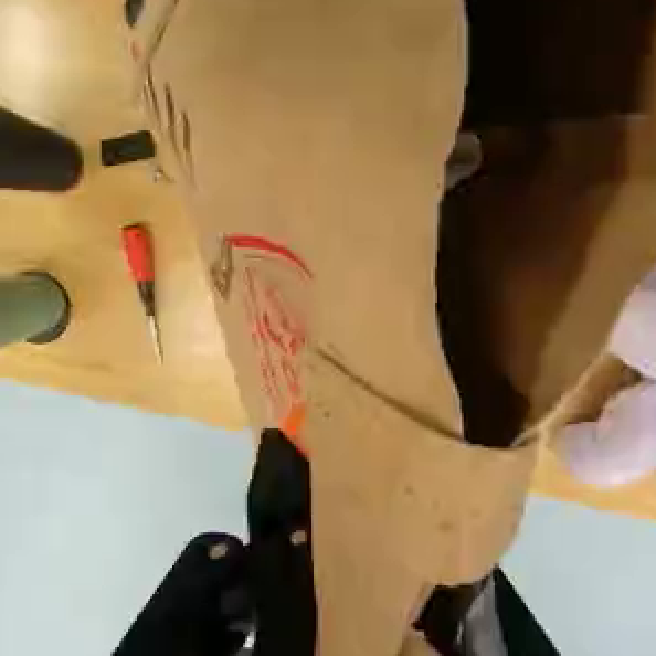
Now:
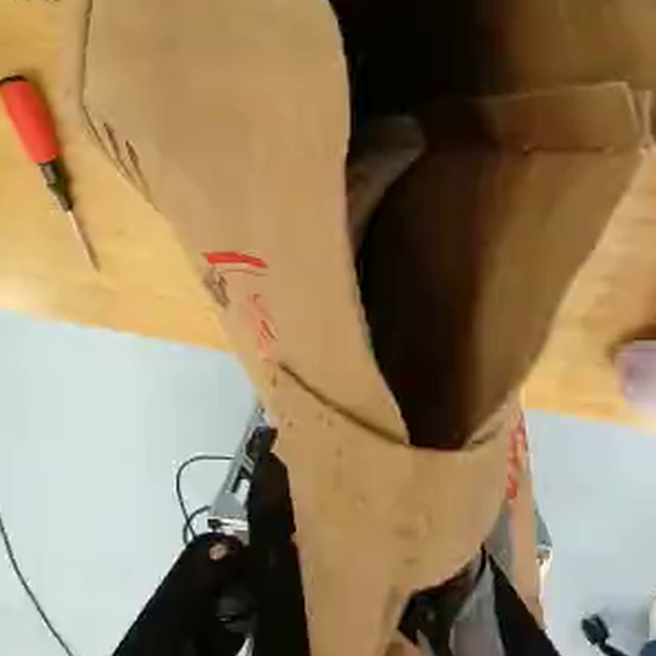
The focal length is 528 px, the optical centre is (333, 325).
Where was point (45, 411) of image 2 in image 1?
[35, 549]
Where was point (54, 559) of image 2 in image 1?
out of view
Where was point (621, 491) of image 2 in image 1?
[617, 651]
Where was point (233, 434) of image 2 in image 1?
hidden
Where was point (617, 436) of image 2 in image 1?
[604, 586]
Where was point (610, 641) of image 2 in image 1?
out of view
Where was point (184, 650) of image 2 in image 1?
on the gripper
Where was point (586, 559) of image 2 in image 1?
out of view
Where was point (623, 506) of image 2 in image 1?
out of view
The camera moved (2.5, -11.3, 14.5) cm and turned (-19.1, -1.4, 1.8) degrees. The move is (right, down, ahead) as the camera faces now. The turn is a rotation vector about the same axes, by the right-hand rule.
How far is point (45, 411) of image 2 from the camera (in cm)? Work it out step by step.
In image 1: (35, 549)
Lens distortion: small
Corrected for the turn = (35, 549) rotated by (19.1, 1.4, -1.8) degrees = (78, 367)
Disparity in y = 367 - 411 = -44 px
Pixels from centre = 367 - 325 = 42 px
Depth = (focal length × move down - pixels from centre × move ahead) / disparity = (528 × (-11.3) - 42 × 14.5) / (-44) = (-5966.4 - 609) / (-44) = -6575.4 / (-44) = 149.4 cm
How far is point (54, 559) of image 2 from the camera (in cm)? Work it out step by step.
In image 1: out of view, so can't triangulate
Estimated depth ≈ 180.8 cm
